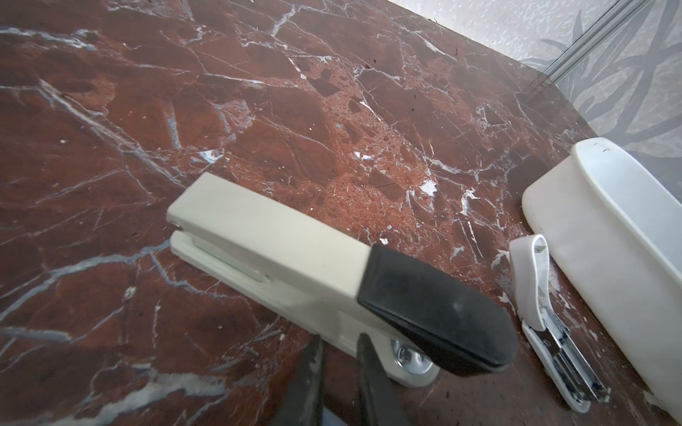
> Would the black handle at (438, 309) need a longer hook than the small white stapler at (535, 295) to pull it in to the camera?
no
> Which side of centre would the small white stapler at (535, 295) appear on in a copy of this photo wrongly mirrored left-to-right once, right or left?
left
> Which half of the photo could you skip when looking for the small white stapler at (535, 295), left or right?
left
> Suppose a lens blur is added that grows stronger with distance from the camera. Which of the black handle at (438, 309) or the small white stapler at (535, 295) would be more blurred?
the small white stapler
